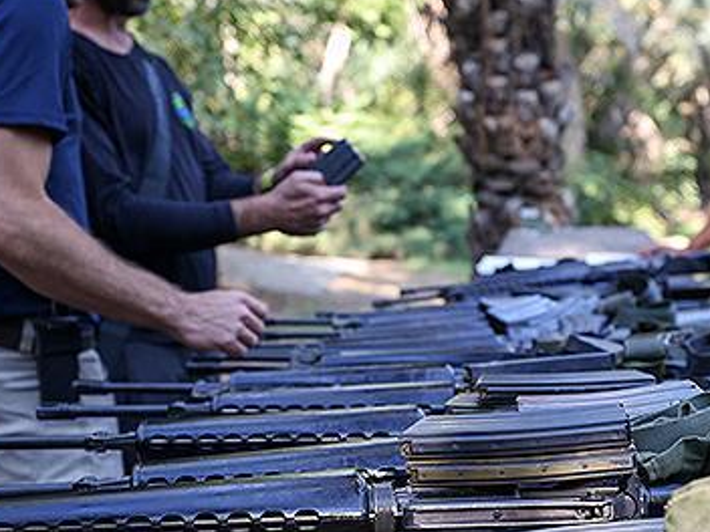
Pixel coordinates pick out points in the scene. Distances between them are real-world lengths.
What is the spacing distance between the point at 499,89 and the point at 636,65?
65.3ft

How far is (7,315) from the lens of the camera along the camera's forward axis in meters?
2.51

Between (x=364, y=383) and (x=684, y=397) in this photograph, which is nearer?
(x=684, y=397)

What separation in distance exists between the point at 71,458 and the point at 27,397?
0.58 ft

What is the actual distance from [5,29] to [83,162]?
2.42ft

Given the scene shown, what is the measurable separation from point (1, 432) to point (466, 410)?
3.94 ft

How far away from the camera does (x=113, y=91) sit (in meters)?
3.06

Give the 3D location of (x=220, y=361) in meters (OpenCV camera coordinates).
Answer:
(-0.33, 0.24, 2.81)

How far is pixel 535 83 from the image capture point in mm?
5724

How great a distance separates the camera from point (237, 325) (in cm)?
265

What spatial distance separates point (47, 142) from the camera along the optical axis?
233cm

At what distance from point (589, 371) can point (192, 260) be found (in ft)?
4.88

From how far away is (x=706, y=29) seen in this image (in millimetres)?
26917

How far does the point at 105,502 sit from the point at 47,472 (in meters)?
1.11

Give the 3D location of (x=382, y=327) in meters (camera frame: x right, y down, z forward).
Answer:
(0.07, 0.17, 3.09)

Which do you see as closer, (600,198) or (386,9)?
(386,9)

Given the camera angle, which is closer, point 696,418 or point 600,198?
point 696,418

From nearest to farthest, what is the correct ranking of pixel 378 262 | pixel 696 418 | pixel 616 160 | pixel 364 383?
pixel 696 418 < pixel 364 383 < pixel 378 262 < pixel 616 160

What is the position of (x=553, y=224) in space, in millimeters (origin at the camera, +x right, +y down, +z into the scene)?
(1035, -215, 5936)

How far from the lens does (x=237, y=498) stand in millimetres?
1462

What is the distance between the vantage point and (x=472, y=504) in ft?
4.80

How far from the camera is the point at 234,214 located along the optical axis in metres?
2.96

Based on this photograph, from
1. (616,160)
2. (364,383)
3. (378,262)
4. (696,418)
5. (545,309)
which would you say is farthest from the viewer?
(616,160)
